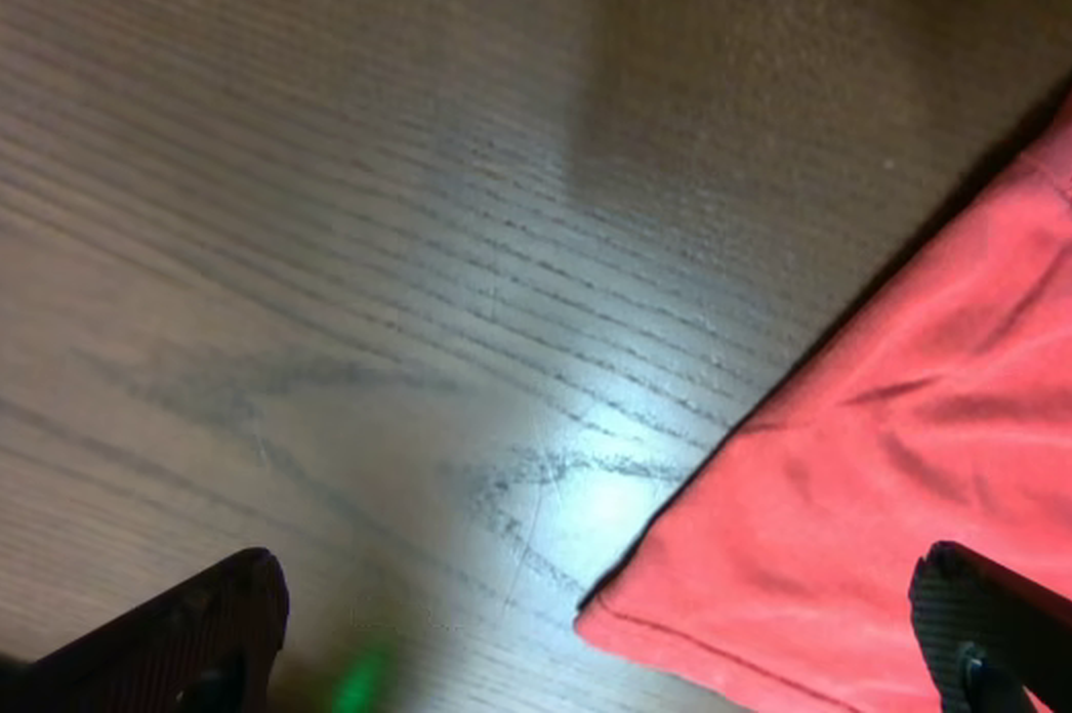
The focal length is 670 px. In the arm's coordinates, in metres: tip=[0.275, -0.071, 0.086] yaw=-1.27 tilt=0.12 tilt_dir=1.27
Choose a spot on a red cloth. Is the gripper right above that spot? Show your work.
Red cloth: pixel (1011, 418)
Where the gripper would land: (631, 332)
Offset right in the image ≈ 0.105 m
Offset up in the image ≈ -0.019 m
Image right, in the arm's axes = (cos(yaw), sin(yaw)) = (cos(-1.27), sin(-1.27)) = (0.296, -0.955)
Image up, in the arm's axes = (-sin(yaw), cos(yaw)) = (0.955, 0.296)
Move = offset right * image right + offset up * image up = 0.105 * (0.296, -0.955) + (-0.019) * (0.955, 0.296) = (0.013, -0.106) m
New position = tip + move = (0.275, -0.071) + (0.013, -0.106) = (0.288, -0.177) m
Distance to move = sqrt(0.013^2 + (-0.106)^2) = 0.107 m
Lined up (within 0.02 m)? 0.107 >= 0.02, so no
